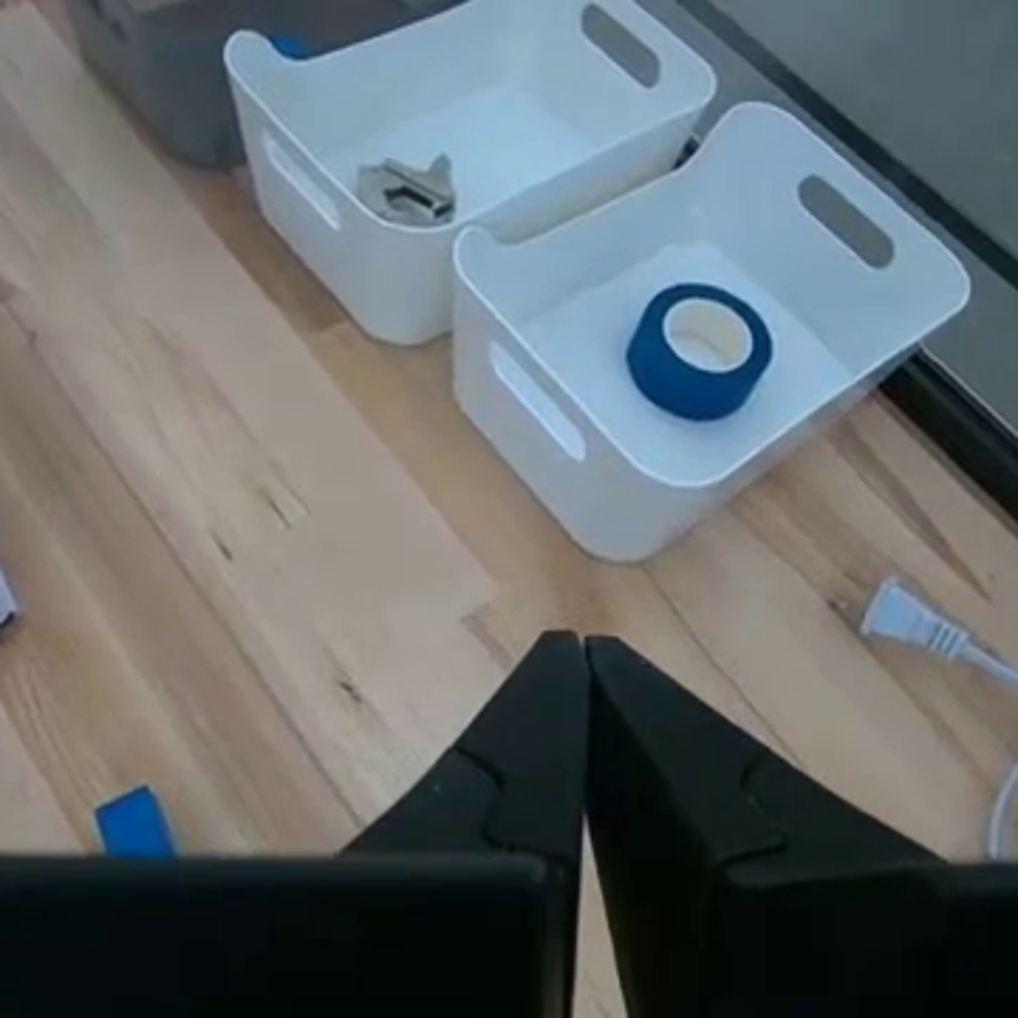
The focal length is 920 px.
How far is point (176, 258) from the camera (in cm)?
42.7
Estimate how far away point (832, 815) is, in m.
0.063
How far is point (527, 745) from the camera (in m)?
0.074
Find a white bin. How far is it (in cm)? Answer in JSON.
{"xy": [490, 86], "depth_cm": 50.4}
